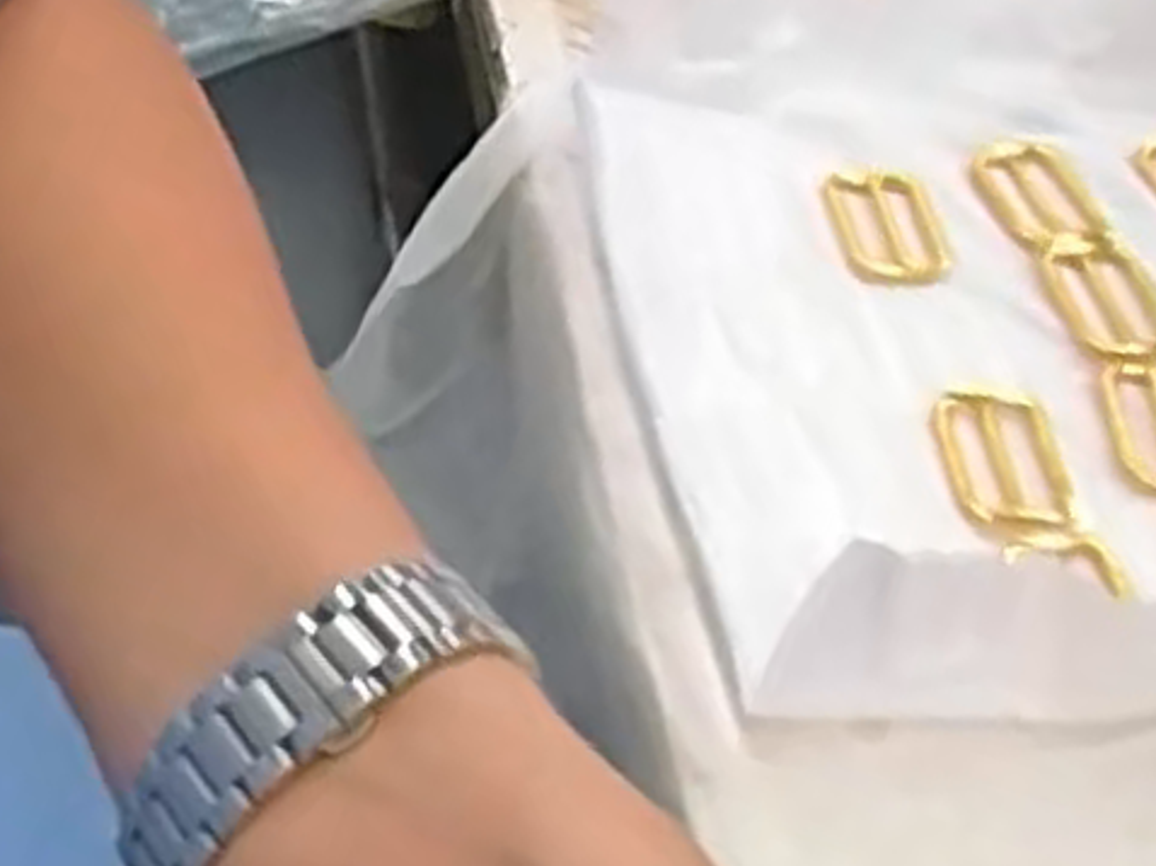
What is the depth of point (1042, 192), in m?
0.522
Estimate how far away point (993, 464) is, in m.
0.444
